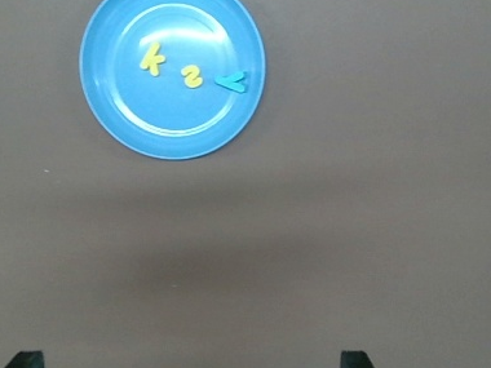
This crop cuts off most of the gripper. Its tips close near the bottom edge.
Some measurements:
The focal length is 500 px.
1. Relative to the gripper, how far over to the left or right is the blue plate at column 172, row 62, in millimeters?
50 left
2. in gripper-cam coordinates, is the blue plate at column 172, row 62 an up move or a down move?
up
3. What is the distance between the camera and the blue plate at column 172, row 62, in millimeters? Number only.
553
